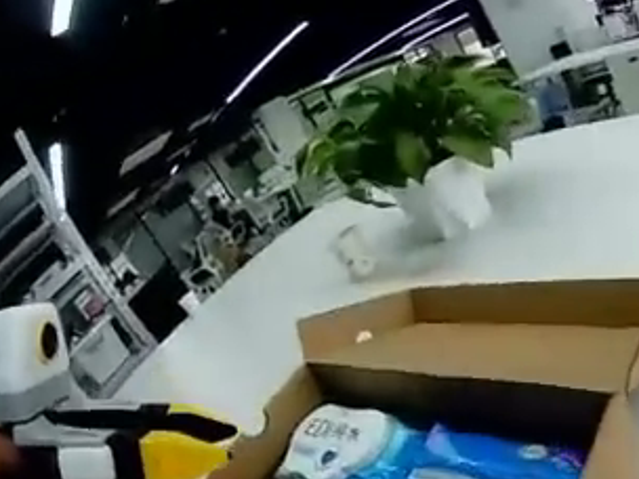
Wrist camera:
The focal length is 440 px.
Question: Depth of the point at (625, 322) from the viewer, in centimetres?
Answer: 29 centimetres.

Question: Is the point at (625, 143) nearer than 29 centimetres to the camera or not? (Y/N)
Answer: N.

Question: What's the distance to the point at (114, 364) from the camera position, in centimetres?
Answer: 198 centimetres.

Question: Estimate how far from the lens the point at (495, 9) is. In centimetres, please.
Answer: 473 centimetres.

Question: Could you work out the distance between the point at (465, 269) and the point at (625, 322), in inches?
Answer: 12 inches.

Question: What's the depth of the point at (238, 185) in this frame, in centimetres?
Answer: 680 centimetres.

